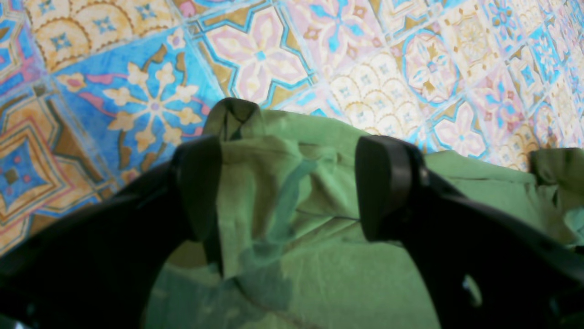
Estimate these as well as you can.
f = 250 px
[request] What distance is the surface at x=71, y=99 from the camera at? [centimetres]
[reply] 15.7
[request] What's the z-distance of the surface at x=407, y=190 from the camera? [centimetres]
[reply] 7.5
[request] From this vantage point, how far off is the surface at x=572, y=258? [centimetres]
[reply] 4.7
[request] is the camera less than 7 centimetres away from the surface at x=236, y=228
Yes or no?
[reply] No.
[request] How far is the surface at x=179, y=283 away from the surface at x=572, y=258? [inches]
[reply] 6.6
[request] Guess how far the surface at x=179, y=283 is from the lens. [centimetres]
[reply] 14.7
